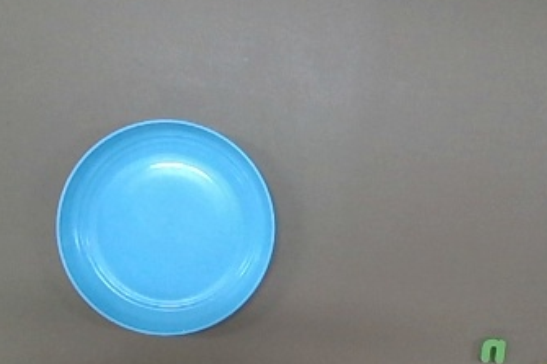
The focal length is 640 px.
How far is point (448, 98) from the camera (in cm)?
61.0
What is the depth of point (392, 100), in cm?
60.8
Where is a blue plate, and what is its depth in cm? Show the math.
Pixel: (167, 208)
Endpoints: (57, 227), (273, 227)
Span in pixels = 273 - 57 = 216 px
Physical span: about 19.7 cm
Depth = focal length * physical span / span in pixels = 640 * 19.7 / 216 = 58.4 cm
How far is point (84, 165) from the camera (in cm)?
57.5
